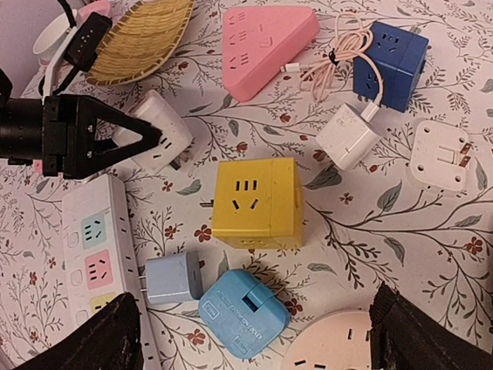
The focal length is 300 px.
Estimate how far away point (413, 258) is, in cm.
20.9
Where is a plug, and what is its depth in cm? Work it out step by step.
Position in the image: (348, 138)
Endpoints: (333, 116), (371, 148)
Span in pixels = √((371 - 333)² + (148 - 116)²) = 50 px
Real span ≈ 4.1 cm
Distance = focal length × real span / span in pixels = 300 × 4.1 / 50 = 24.6 cm
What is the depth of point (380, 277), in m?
0.21
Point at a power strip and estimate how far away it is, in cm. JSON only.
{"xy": [99, 258], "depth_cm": 24.8}
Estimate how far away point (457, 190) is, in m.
0.21
